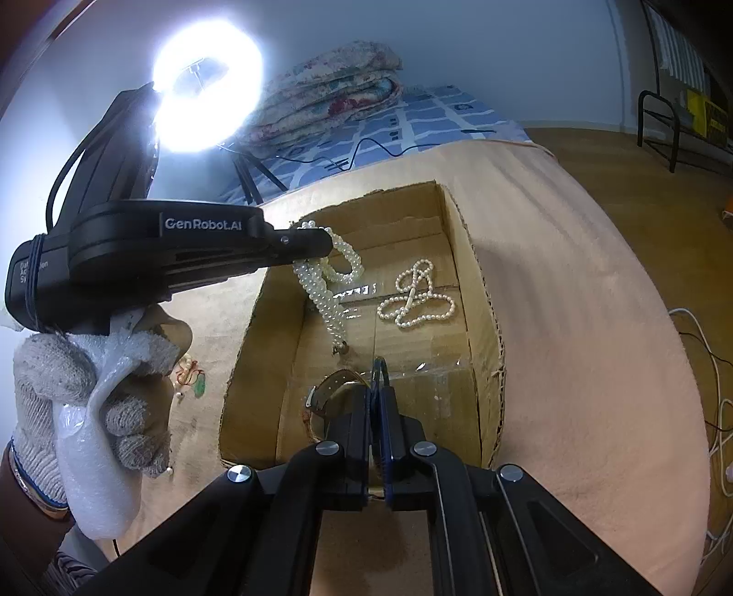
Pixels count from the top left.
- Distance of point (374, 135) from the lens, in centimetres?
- Somewhere near 67 centimetres.
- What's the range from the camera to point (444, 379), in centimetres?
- Approximately 19 centimetres.
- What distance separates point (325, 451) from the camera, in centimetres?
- Estimated at 8 centimetres.
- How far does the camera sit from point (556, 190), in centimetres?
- Somewhere near 29 centimetres.
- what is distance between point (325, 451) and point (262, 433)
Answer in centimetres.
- Looks like 14 centimetres.
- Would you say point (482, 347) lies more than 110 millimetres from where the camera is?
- yes
